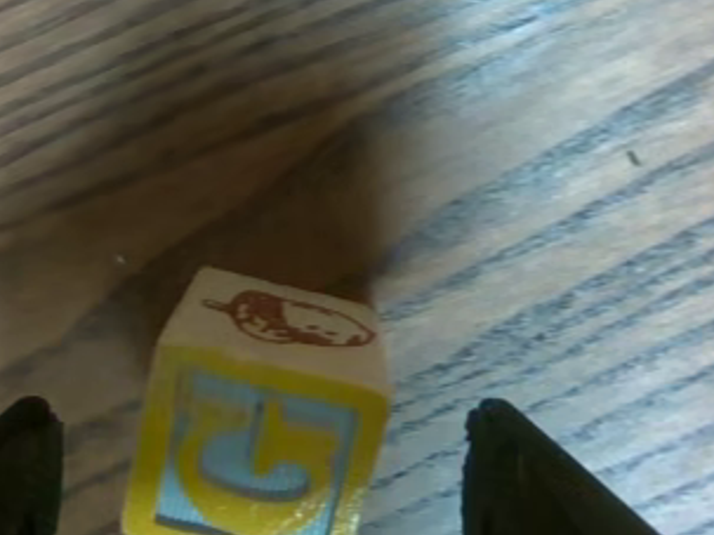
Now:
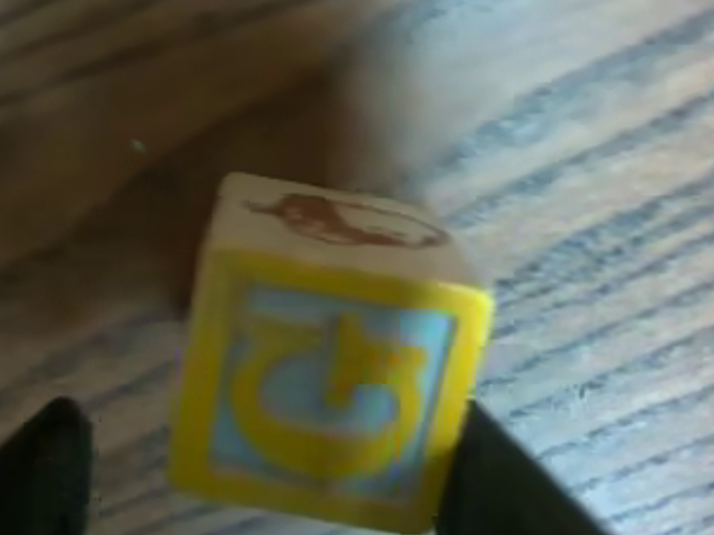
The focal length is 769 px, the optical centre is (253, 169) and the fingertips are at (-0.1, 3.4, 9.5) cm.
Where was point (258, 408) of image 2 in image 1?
[197, 477]
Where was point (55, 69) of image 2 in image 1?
[47, 199]
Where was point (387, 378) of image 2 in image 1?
[303, 455]
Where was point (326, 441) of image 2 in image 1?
[252, 507]
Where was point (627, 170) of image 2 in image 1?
[541, 266]
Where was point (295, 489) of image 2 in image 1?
out of view
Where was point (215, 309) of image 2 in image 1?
[162, 395]
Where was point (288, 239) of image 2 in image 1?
[228, 336]
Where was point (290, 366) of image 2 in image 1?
[223, 443]
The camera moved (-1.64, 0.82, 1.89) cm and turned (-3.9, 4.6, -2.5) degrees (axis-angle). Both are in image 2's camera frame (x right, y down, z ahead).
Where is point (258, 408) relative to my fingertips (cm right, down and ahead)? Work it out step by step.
In image 1: (197, 477)
Lens distortion: small
Without the rotation = (197, 477) rotated by (3.9, -4.6, 2.5) degrees = (124, 416)
Disparity in x = 124 − 258 = -134 px
Pixels from centre = 124 − 253 = -129 px
Depth = (focal length × move right − pixels from centre × move ahead) / disparity = (769 × (-1.64) − (-129) × 1.89) / (-134) = (-1261.16 − (-243.81)) / (-134) = -1017.35 / (-134) = 7.6 cm
Right of the camera = (x − centre x) × depth / focal length = (258 − 253) × 7.6 / 769 = 0.0 cm
Down from the camera = (y − centre y) × depth / focal length = (408 − 169) × 7.6 / 769 = 2.4 cm
From the fingertips = (right, down, depth) − fingertips = (0.0, 2.4, 7.6) − (-0.1, 3.4, 9.5) = (0.1, -1.0, -1.9) cm
Between the fingers? maybe
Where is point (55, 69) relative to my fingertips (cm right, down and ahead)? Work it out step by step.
In image 1: (47, 199)
Lens distortion: small
Without the rotation = (47, 199) rotated by (3.9, -4.6, 2.5) degrees = (-21, 136)
Disparity in x = -21 − 55 = -76 px
Pixels from centre = -21 − 253 = -274 px
Depth = (focal length × move right − pixels from centre × move ahead) / disparity = (769 × (-1.64) − (-274) × 1.89) / (-76) = (-1261.16 − (-517.86)) / (-76) = -743.3 / (-76) = 9.8 cm
Right of the camera = (x − centre x) × depth / focal length = (55 − 253) × 9.8 / 769 = -2.5 cm
Down from the camera = (y − centre y) × depth / focal length = (69 − 169) × 9.8 / 769 = -1.3 cm
From the fingertips = (right, down, depth) − fingertips = (-2.5, -1.3, 9.8) − (-0.1, 3.4, 9.5) = (-2.4, -4.7, 0.3) cm
Between the fingers? no
